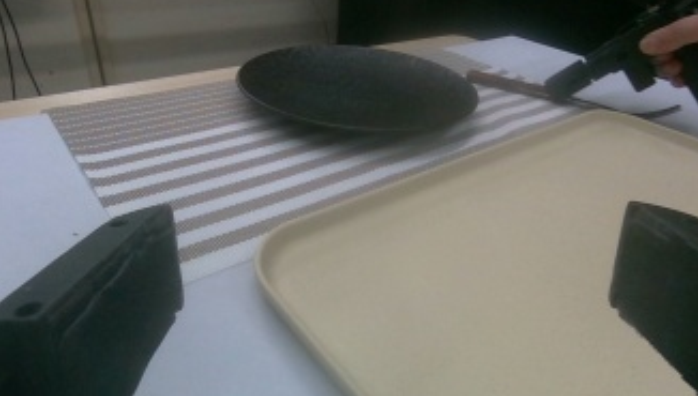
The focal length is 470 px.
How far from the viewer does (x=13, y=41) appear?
3.755 ft

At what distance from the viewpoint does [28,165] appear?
285 millimetres

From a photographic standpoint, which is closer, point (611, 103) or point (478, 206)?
point (478, 206)

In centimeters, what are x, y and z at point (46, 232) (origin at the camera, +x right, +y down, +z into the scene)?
(-15.6, 1.8, 23.6)

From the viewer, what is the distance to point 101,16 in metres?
1.281

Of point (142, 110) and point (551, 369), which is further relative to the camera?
point (142, 110)

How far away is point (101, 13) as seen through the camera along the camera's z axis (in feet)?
4.197

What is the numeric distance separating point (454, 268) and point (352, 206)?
66 mm

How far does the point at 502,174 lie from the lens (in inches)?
12.68

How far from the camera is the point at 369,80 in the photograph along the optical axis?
44.5cm

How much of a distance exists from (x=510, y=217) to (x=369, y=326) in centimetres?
12.7

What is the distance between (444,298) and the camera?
217 mm

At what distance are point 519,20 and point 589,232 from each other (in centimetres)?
103.2

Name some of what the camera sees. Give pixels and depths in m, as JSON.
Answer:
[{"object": "dark round plate", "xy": [356, 86], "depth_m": 0.432}, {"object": "beige tray", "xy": [540, 257], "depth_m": 0.249}]

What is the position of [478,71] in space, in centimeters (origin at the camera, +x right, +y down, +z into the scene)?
(14.5, -14.1, 51.6)

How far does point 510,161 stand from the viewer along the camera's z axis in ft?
1.115

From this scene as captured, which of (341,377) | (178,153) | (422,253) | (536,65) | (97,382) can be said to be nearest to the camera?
(97,382)

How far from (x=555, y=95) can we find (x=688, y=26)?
0.117 m
